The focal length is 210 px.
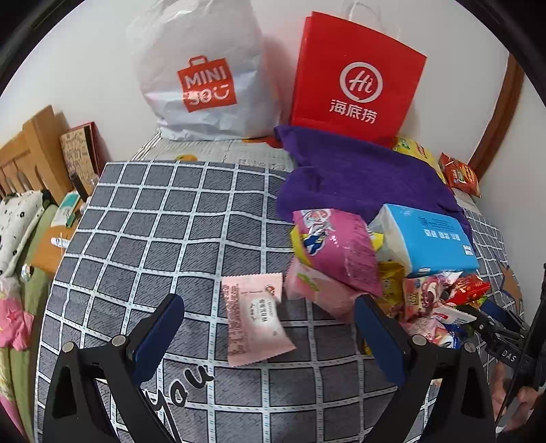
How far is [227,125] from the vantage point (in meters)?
0.329

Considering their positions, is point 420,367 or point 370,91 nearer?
point 420,367

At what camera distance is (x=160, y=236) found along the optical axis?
0.682 feet

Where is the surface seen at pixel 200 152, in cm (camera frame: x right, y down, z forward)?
(-11.5, -14.0, 32.1)

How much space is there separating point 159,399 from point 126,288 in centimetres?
10.9

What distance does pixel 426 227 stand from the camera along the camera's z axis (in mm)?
188

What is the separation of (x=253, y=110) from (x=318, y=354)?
35.8 cm

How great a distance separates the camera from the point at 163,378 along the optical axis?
0.124 metres

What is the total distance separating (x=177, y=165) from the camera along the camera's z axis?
0.861 feet

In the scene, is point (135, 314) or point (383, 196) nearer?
point (135, 314)

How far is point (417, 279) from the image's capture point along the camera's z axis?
0.145 metres

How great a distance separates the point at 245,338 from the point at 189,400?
72mm

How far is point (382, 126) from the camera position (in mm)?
337

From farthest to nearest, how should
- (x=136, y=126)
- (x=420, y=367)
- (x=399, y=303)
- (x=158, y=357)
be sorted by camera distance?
(x=136, y=126) > (x=399, y=303) > (x=158, y=357) > (x=420, y=367)

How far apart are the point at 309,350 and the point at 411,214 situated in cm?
18.1

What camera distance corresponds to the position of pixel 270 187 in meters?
0.268

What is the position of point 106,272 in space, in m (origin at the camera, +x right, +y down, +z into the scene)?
(-0.168, 0.037, 0.168)
